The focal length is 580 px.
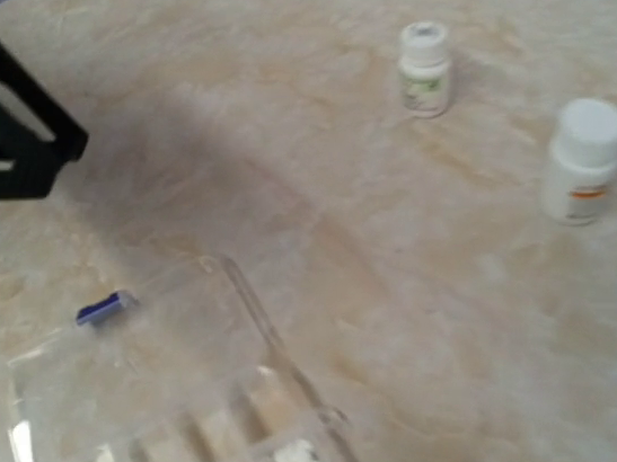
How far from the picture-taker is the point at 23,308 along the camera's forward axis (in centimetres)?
29.6

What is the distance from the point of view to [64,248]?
318 millimetres

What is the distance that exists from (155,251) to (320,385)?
0.121m

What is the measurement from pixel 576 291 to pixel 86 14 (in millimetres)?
466

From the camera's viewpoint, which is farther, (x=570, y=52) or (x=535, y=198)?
(x=570, y=52)

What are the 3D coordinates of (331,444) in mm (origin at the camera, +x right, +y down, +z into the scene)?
(9, 88, 228)

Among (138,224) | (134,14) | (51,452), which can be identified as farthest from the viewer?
(134,14)

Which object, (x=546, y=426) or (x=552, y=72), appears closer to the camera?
(x=546, y=426)

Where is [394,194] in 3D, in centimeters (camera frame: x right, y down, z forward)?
(4.6, -2.0, 30.4)

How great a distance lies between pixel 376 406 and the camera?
0.772 feet

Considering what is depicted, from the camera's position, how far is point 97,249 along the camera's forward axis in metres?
0.313

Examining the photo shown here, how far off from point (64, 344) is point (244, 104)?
187 mm

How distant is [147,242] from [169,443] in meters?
0.116

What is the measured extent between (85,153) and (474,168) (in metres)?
0.246

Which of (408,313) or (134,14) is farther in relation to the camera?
(134,14)

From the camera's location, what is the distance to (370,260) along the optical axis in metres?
0.281

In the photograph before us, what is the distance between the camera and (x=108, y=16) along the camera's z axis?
47.8cm

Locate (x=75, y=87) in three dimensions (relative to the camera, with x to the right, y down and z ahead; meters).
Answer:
(-0.179, -0.111, 0.418)

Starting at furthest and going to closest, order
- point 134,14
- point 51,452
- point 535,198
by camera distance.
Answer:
point 134,14
point 535,198
point 51,452

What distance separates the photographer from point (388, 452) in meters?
0.223

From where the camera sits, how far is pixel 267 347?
10.26 inches

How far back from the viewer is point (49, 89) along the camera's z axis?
423 millimetres

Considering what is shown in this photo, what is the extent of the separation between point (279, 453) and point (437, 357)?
79 millimetres
